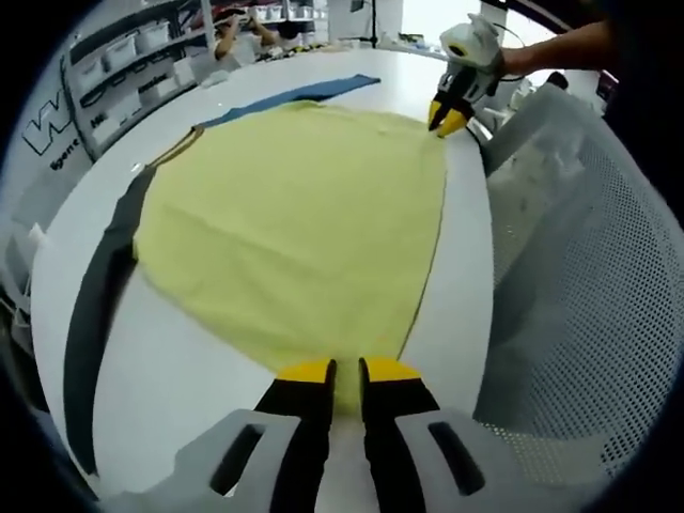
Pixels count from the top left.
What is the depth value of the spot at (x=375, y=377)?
0.09 m
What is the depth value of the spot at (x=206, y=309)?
0.13 m
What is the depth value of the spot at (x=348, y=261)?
0.16 m
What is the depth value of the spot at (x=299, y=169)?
0.22 m
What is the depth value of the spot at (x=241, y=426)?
0.05 m
